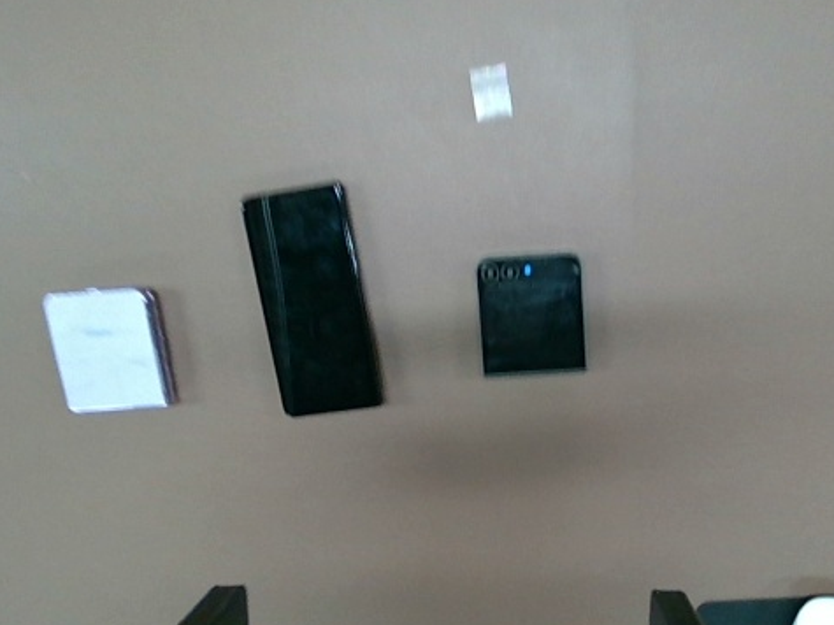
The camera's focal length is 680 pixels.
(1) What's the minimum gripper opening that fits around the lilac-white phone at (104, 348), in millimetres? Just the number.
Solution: 80
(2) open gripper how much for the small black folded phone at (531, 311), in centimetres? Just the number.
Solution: 7.1
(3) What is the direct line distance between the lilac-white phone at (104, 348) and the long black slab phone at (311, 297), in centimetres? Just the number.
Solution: 15.4
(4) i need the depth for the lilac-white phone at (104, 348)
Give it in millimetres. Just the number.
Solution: 480
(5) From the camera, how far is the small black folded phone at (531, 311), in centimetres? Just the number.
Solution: 46.9
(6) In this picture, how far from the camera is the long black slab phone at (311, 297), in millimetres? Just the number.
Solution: 474
